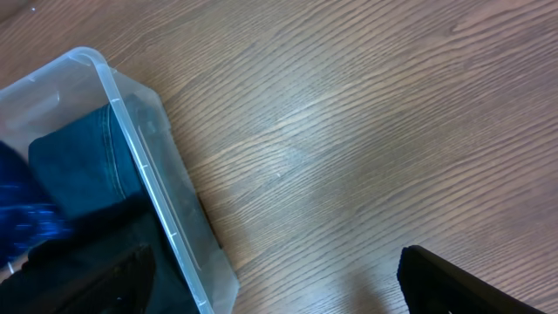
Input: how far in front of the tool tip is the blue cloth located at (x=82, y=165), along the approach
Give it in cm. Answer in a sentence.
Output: Moving straight along its axis, the tool tip reaches the level of the blue cloth located at (x=82, y=165) after 26.7 centimetres.
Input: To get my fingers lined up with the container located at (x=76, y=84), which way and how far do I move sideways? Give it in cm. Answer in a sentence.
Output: The off-center distance of the container located at (x=76, y=84) from the gripper centerline is 25.7 centimetres to the left.
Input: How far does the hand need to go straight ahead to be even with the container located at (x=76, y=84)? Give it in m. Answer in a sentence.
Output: The forward offset of the container located at (x=76, y=84) from the gripper's fingertips along the gripper's axis is 0.288 metres.
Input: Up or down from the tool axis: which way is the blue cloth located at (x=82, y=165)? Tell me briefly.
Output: Move the gripper down.
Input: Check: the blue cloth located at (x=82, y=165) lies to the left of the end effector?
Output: yep
